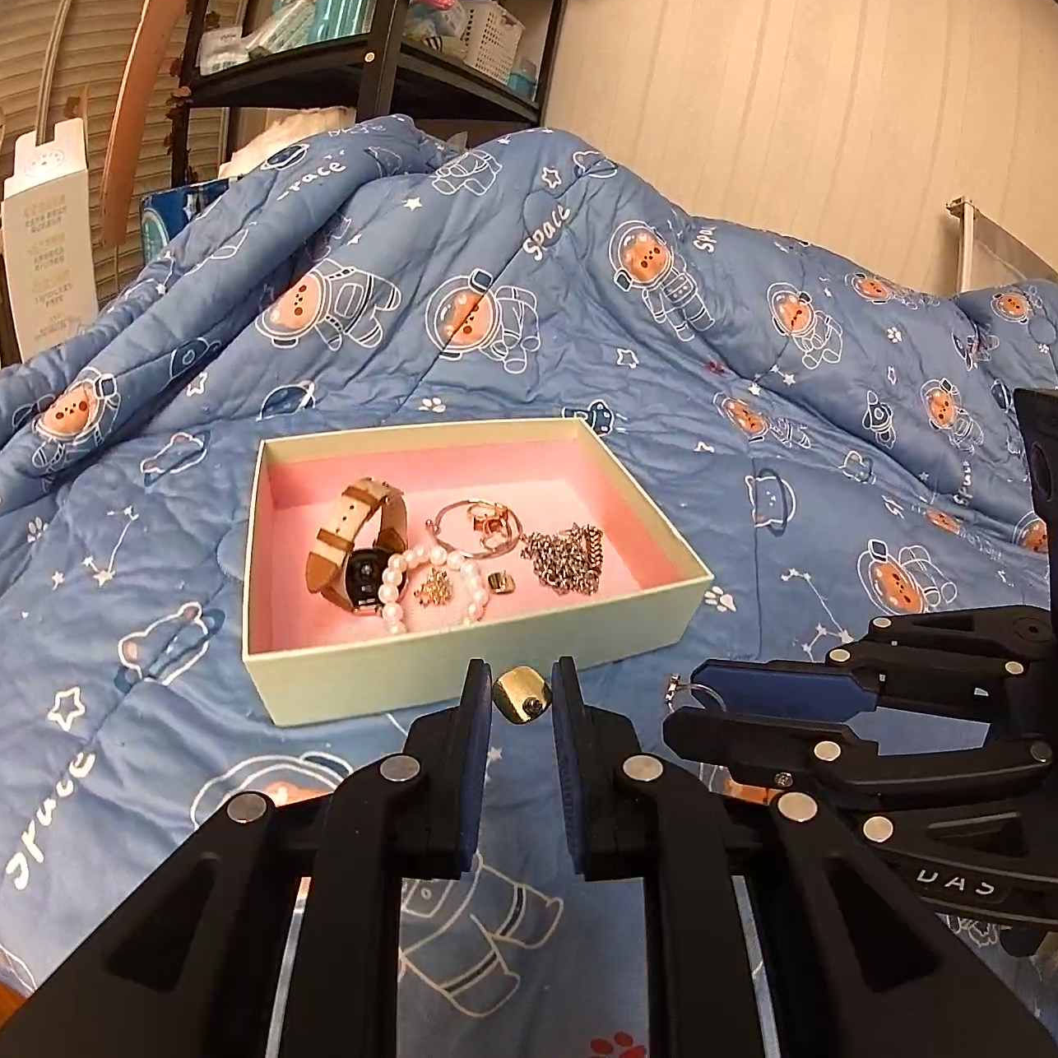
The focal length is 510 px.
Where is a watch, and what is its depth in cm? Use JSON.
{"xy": [331, 565], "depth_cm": 20.0}
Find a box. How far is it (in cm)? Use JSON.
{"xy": [317, 662], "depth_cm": 16.1}
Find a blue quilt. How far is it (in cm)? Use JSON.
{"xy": [815, 417], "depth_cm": 49.6}
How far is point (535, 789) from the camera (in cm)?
17.8
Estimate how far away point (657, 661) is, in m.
0.238
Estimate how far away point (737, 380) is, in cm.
50.0
